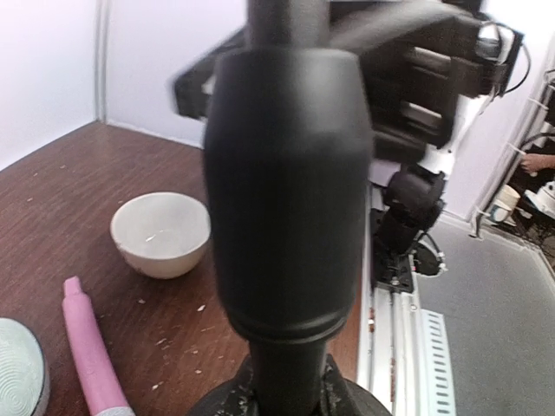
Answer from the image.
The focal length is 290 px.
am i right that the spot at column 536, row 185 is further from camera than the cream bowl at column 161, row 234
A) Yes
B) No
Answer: A
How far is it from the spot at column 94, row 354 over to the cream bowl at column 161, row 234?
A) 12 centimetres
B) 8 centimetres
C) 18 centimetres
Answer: C
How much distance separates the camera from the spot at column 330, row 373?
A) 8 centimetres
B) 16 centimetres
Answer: A
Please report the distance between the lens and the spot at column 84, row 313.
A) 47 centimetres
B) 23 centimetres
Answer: B
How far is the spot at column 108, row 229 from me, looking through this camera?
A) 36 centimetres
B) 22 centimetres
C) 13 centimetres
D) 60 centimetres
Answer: A
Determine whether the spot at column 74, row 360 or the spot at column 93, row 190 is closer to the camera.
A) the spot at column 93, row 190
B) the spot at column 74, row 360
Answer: B
